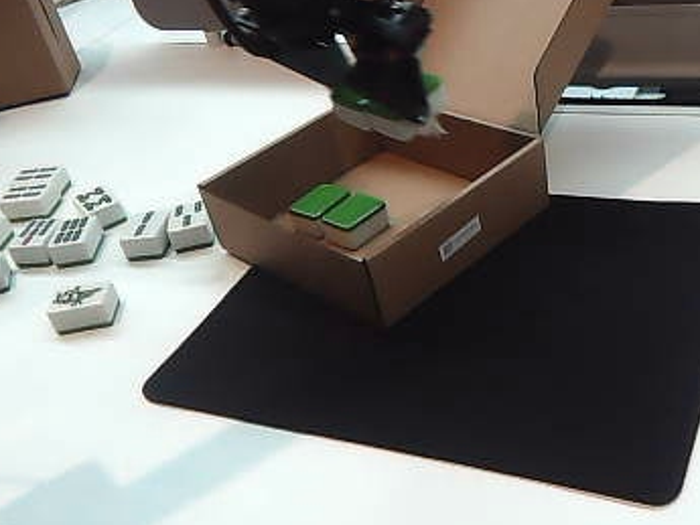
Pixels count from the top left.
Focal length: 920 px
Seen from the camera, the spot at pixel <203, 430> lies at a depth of 59.8 cm.
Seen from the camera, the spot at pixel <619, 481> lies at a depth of 48.3 cm.
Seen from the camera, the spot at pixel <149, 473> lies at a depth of 57.7 cm.
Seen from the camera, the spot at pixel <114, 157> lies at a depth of 97.6 cm.
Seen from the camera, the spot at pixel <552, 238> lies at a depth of 68.4 cm.
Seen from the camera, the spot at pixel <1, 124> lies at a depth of 111.9 cm.
